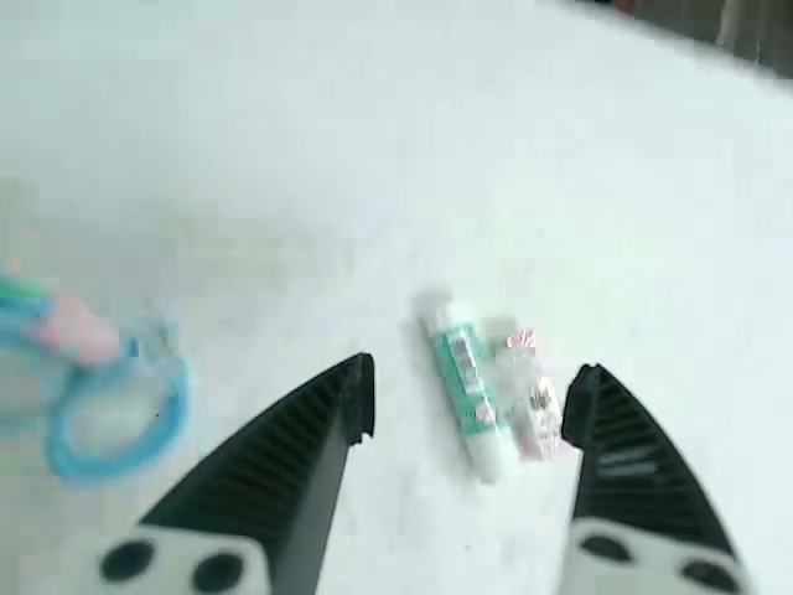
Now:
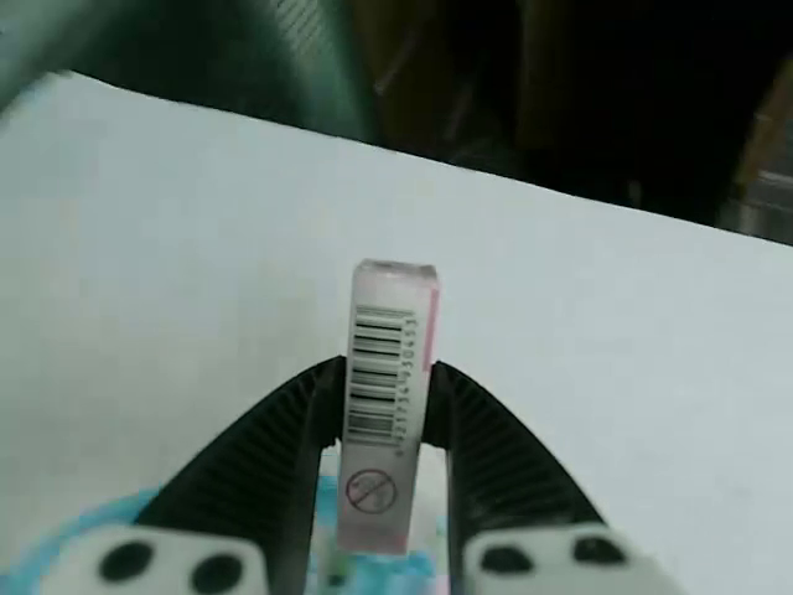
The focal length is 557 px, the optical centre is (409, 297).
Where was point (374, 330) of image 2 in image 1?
moved
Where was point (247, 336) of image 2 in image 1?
out of view
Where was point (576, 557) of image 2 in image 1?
on the gripper
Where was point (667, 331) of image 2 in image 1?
[528, 118]
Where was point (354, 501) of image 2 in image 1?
moved
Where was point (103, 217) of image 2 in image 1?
out of view
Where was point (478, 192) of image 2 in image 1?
out of view
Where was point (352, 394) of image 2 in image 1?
moved
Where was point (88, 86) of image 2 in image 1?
out of view
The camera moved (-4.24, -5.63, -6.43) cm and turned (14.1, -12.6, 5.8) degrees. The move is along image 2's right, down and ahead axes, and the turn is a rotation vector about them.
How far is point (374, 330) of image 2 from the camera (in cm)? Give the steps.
In image 1: it moved, so can't triangulate
Depth ≈ 12.7 cm
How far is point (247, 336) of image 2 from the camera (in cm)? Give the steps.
In image 1: out of view, so can't triangulate
Depth ≈ 40.7 cm
